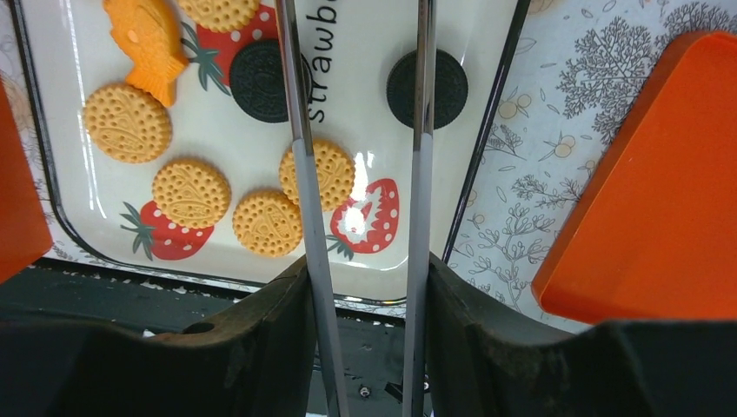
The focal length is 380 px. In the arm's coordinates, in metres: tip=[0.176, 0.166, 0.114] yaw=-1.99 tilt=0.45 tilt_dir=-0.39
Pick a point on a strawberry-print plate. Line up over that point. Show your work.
Strawberry-print plate: pixel (356, 34)
Where the gripper would land: (373, 172)
Gap right in the picture ≈ -0.009 m
Gap up in the picture ≈ 0.082 m
Picture right, in the arm's axes = (cos(yaw), sin(yaw)) = (cos(-1.99), sin(-1.99)) = (-0.407, -0.913)
Picture up, in the arm's axes = (-sin(yaw), cos(yaw)) = (0.913, -0.407)
Move = gap right × picture right + gap up × picture up = -0.009 × (-0.407, -0.913) + 0.082 × (0.913, -0.407) = (0.079, -0.025) m
Target = tip + move = (0.176, 0.166) + (0.079, -0.025) = (0.255, 0.141) m
Length of the move = √(0.079² + (-0.025)²) = 0.083 m
Lined up before the move (within 0.02 m)? 0.083 ≥ 0.02, so no
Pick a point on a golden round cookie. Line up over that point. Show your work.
Golden round cookie: pixel (123, 115)
Where the gripper would land: (373, 172)
Gap right in the picture ≈ -0.148 m
Gap up in the picture ≈ 0.040 m
Picture right, in the arm's axes = (cos(yaw), sin(yaw)) = (cos(-1.99), sin(-1.99)) = (-0.407, -0.913)
Picture up, in the arm's axes = (-sin(yaw), cos(yaw)) = (0.913, -0.407)
Move = gap right × picture right + gap up × picture up = -0.148 × (-0.407, -0.913) + 0.040 × (0.913, -0.407) = (0.097, 0.119) m
Target = tip + move = (0.176, 0.166) + (0.097, 0.119) = (0.273, 0.285) m
Length of the move = √(0.097² + 0.119²) = 0.154 m
Lined up before the move (within 0.02 m)? 0.154 ≥ 0.02, so no
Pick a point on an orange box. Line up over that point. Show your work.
Orange box: pixel (640, 262)
Where the gripper would land: (373, 172)
Gap right in the picture ≈ 0.201 m
Gap up in the picture ≈ -0.073 m
Picture right, in the arm's axes = (cos(yaw), sin(yaw)) = (cos(-1.99), sin(-1.99)) = (-0.407, -0.913)
Picture up, in the arm's axes = (-sin(yaw), cos(yaw)) = (0.913, -0.407)
Move = gap right × picture right + gap up × picture up = 0.201 × (-0.407, -0.913) + (-0.073) × (0.913, -0.407) = (-0.148, -0.154) m
Target = tip + move = (0.176, 0.166) + (-0.148, -0.154) = (0.028, 0.012) m
Length of the move = √((-0.148)² + (-0.154)²) = 0.214 m
Lined up before the move (within 0.02 m)? 0.214 ≥ 0.02, so no
